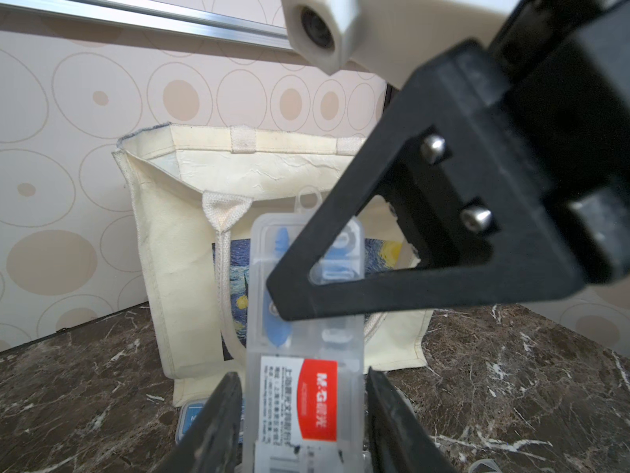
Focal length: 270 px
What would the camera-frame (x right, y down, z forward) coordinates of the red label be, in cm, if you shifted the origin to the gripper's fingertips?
(0.1, -0.8, -0.6)

